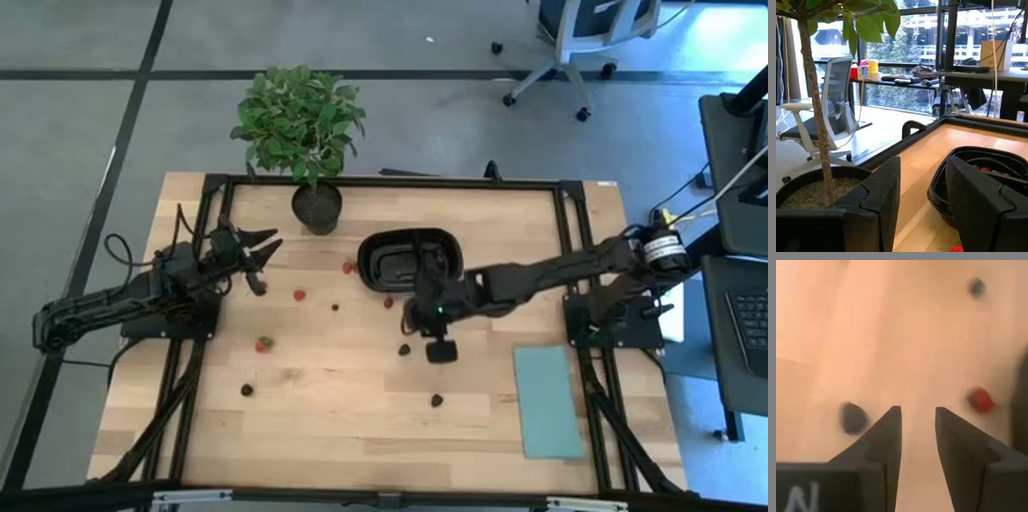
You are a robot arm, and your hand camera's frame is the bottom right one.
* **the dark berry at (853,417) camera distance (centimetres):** 20
